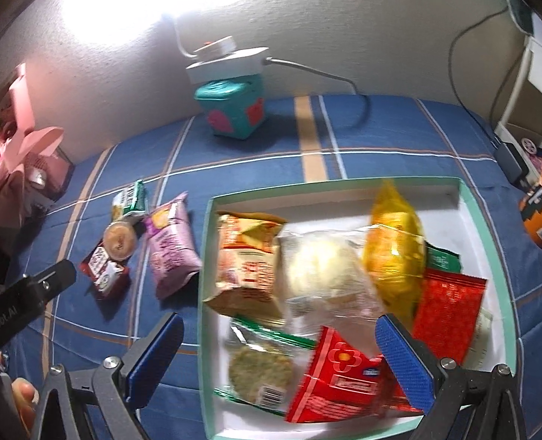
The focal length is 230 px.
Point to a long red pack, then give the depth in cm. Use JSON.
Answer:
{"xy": [448, 312], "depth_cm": 12.6}

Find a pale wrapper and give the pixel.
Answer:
[480,342]

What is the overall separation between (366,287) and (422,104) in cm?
40.2

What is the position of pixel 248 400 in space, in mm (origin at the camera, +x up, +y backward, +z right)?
(-137, -138, -19)

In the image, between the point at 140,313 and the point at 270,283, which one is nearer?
the point at 270,283

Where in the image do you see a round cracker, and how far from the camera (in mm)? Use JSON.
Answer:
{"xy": [260, 368], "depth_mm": 146}

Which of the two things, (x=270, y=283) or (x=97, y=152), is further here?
(x=97, y=152)

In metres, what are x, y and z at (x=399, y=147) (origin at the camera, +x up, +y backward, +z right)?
(0.107, -0.279, 0.177)

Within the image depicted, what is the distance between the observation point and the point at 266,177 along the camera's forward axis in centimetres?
27.7

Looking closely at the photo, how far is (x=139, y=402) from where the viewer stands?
51 millimetres

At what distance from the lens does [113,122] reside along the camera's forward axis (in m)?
0.38

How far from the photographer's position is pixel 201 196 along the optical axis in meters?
0.28

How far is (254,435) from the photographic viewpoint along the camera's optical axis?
13.1 centimetres

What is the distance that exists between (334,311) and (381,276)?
0.152ft

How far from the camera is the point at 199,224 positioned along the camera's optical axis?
0.842 ft

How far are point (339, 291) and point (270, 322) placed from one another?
6.1cm

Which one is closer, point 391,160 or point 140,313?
point 140,313

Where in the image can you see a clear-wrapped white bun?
[322,270]

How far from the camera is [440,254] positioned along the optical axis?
0.17m

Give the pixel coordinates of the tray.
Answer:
(488, 236)

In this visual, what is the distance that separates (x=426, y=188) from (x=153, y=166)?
15.22 inches

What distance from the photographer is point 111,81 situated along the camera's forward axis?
11.80 inches

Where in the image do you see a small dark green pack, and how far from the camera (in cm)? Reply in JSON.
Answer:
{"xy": [442, 259], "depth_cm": 16.3}
